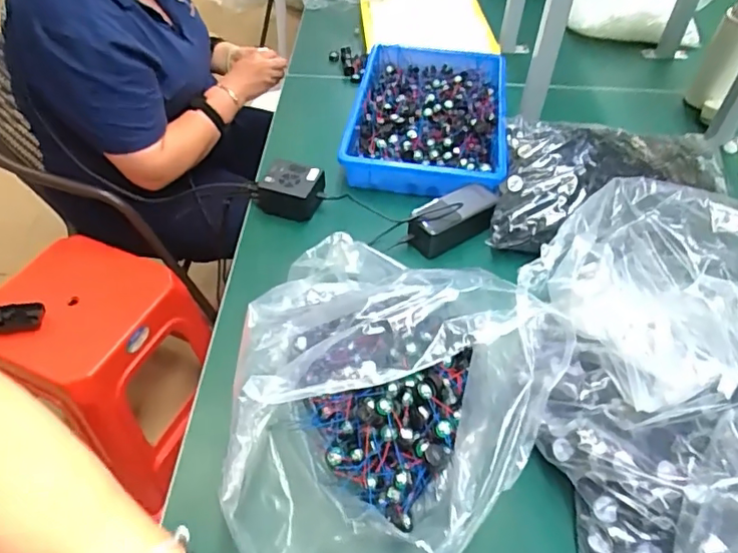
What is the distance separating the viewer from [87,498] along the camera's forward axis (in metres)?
0.292

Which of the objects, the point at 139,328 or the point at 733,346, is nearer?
the point at 733,346

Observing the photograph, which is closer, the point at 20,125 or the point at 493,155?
the point at 493,155

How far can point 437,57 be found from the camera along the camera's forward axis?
3.508ft

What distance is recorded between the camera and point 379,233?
0.788 meters

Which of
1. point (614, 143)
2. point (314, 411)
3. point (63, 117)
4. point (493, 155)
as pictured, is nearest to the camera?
point (314, 411)

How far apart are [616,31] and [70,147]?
111.5cm

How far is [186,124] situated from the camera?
3.487ft

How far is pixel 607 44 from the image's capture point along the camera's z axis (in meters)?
1.260

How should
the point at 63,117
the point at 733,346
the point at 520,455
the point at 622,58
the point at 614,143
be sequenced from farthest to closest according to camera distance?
the point at 622,58, the point at 63,117, the point at 614,143, the point at 733,346, the point at 520,455

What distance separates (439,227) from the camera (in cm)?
75.0

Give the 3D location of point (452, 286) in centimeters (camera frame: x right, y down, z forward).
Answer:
(6.8, 0.8, 46.3)

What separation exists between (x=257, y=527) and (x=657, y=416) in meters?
0.350

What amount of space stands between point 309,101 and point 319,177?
46.4 centimetres

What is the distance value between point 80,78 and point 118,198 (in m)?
0.226

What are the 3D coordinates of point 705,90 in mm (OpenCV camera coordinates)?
(613, -339, 1032)

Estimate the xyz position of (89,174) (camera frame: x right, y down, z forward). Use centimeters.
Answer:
(-50.9, -18.5, 103.3)

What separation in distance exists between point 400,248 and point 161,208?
44.1 centimetres

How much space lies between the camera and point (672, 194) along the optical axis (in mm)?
588

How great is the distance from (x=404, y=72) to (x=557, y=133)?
1.175 ft

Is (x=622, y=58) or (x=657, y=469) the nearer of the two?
(x=657, y=469)

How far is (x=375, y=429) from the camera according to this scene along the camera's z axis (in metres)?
0.527

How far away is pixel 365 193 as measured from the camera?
34.34 inches
